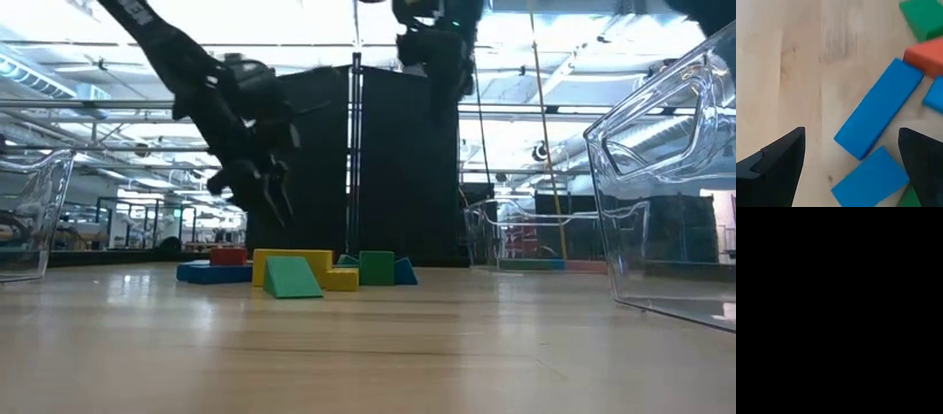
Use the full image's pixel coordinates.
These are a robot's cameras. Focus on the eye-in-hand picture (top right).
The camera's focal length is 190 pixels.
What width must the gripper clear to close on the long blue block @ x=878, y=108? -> 1.1 in
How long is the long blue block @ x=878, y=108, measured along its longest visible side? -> 3.5 in
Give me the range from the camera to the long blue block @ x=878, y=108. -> 6.1 in
